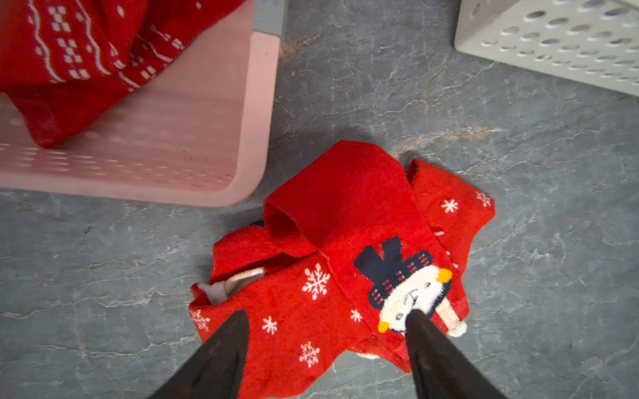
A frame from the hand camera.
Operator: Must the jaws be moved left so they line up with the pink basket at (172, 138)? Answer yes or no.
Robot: Yes
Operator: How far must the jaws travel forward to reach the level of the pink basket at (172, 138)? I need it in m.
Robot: 0.097 m
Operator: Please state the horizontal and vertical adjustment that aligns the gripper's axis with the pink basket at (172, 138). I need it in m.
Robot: 0.106 m left; 0.051 m up
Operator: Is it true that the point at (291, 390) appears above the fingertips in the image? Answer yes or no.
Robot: No
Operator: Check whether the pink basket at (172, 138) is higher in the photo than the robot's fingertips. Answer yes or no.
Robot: Yes
